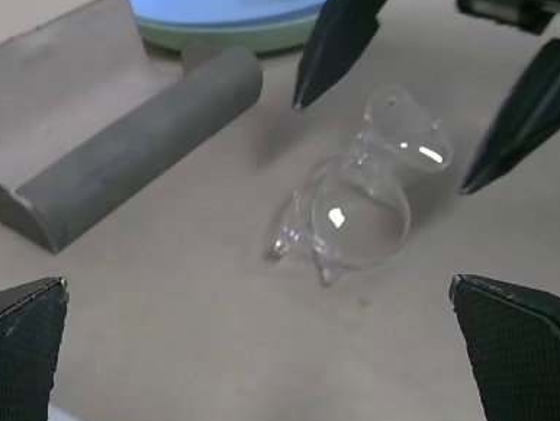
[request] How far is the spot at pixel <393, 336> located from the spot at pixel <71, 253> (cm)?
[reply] 13.0
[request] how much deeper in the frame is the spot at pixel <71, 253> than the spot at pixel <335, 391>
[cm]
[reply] 5.3
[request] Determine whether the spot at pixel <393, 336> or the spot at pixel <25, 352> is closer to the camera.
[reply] spot at pixel <25, 352>
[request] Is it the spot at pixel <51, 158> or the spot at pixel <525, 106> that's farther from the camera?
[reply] spot at pixel <51, 158>
